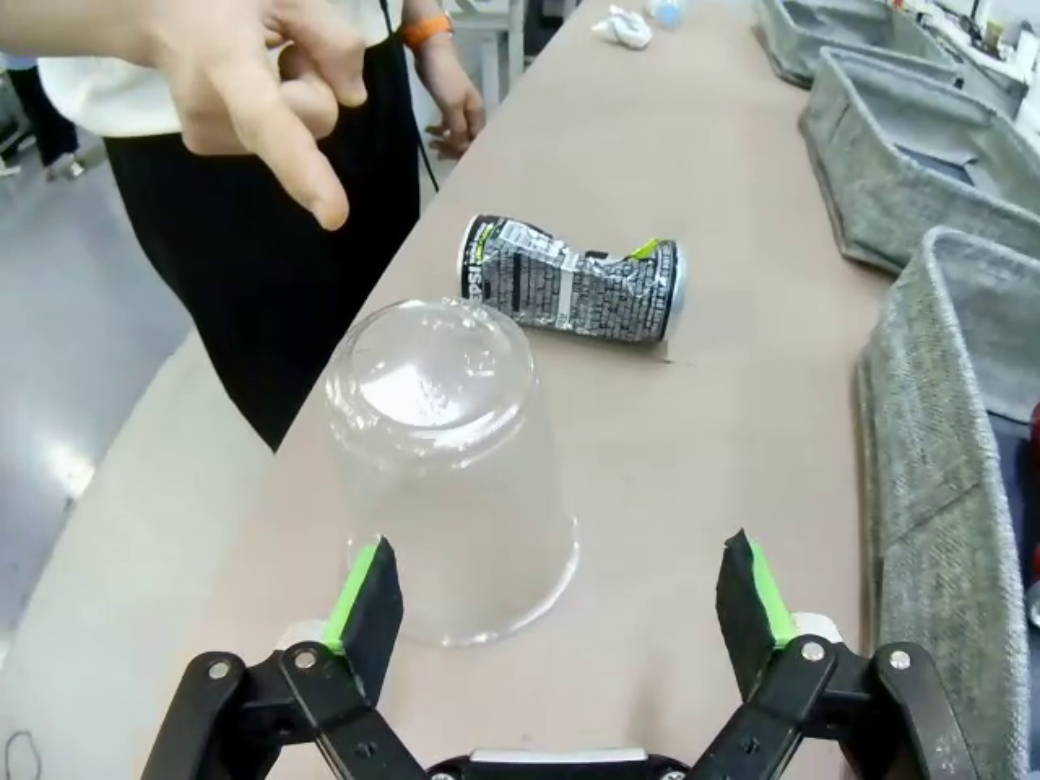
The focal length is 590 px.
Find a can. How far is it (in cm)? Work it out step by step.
Pixel: (517, 268)
Endpoints: (459, 264), (683, 295)
Size in pixels = √((683 - 459)² + (295 - 264)²) = 226 px
Actual size ≈ 10.9 cm
Depth = focal length · actual size / size in pixels = 590 · 10.9 / 226 = 28.5 cm
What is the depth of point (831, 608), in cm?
21.1
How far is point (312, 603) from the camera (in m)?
0.217
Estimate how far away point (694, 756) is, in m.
0.179
